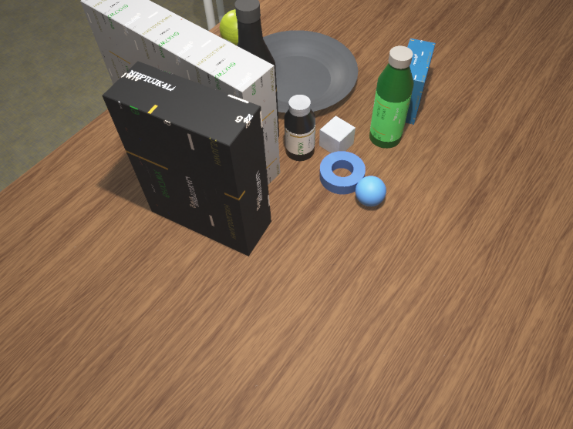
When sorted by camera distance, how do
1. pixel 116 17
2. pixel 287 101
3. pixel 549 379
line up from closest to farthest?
pixel 549 379 < pixel 116 17 < pixel 287 101

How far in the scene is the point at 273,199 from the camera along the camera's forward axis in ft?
2.44

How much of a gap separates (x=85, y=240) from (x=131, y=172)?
127mm

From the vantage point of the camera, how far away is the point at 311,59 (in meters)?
0.90

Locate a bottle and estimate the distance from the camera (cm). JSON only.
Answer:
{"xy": [299, 129], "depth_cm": 72.3}

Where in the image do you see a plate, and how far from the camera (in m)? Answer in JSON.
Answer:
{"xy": [311, 68], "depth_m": 0.891}

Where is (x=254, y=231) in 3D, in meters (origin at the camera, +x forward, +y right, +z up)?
(0.673, -0.041, -0.022)

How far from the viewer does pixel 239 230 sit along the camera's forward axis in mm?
643

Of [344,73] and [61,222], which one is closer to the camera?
[61,222]

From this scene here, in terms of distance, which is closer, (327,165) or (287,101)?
(327,165)

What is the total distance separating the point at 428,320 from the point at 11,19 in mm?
2362

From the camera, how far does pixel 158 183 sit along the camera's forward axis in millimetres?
653

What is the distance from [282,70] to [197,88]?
1.199ft

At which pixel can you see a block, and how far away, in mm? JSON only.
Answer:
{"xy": [336, 135], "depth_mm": 757}

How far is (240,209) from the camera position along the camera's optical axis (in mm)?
598

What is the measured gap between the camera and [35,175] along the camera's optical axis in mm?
778

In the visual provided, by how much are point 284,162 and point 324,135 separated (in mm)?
72

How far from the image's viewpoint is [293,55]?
2.987ft

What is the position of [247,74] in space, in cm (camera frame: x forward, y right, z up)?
(59.3, -4.5, 16.1)

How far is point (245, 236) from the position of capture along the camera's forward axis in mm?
649
